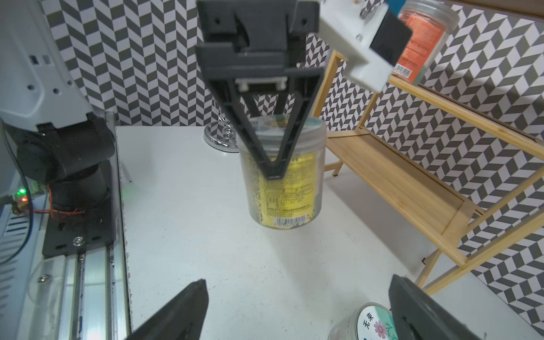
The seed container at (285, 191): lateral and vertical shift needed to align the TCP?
left 0.2 centimetres, up 0.6 centimetres
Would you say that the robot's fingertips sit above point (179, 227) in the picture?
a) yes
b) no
b) no
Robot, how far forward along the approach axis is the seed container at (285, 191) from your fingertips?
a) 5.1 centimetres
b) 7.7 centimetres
b) 7.7 centimetres
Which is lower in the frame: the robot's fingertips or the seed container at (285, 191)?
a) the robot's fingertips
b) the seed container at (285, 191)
a) the robot's fingertips
